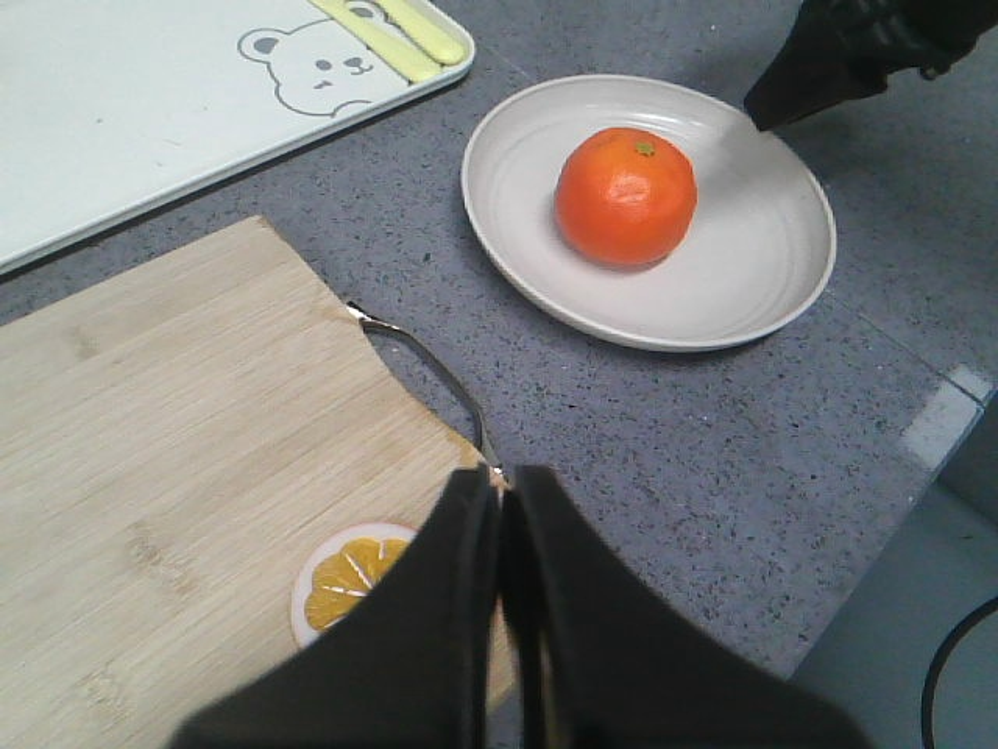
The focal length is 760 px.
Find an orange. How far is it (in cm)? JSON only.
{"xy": [626, 195], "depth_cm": 36.4}
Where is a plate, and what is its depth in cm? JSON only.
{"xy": [753, 261], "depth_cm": 42.2}
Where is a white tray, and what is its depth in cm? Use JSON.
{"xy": [136, 102], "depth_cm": 42.9}
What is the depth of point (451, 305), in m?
0.38
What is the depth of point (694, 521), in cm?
32.4
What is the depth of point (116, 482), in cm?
28.7
